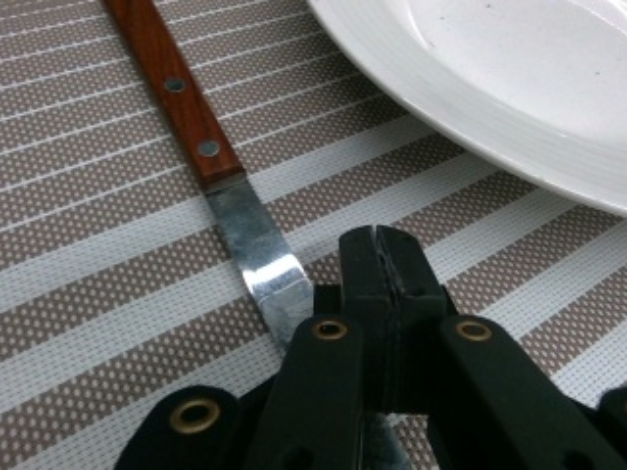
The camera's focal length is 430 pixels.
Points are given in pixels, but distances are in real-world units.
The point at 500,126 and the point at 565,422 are 7.2 cm apart.
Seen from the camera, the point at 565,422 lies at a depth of 5.0 cm.
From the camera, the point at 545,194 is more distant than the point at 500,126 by 3.2 cm.
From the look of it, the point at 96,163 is 12.6 cm from the camera.
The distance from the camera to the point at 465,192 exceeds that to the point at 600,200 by 4.3 cm.
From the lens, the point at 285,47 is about 15.7 cm away.
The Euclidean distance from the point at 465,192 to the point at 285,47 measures 8.4 cm.
